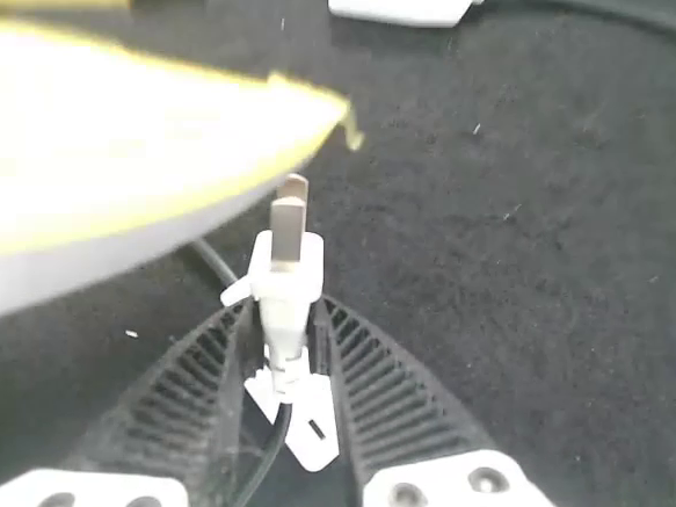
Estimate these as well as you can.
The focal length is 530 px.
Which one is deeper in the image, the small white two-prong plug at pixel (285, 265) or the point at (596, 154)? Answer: point at (596, 154)
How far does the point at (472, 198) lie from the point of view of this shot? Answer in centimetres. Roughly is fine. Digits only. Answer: 19
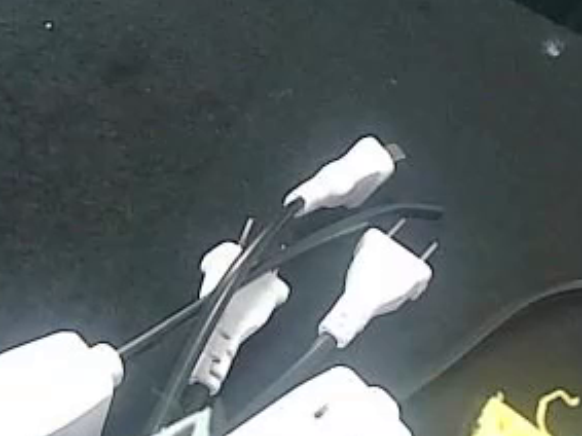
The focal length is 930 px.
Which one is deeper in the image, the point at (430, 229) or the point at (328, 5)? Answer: point at (328, 5)
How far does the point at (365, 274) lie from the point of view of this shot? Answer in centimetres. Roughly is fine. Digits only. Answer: 26
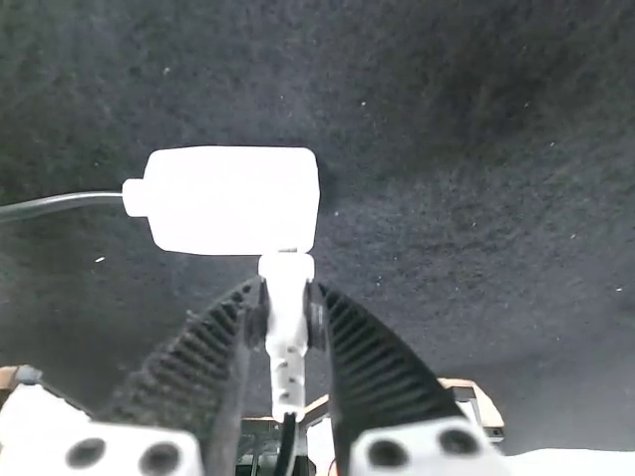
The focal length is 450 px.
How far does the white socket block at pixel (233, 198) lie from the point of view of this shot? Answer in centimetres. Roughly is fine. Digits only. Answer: 13
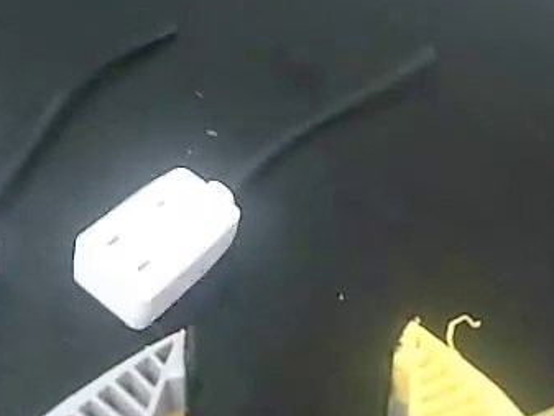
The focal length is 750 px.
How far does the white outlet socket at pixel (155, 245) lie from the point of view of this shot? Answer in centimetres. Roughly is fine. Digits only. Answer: 22
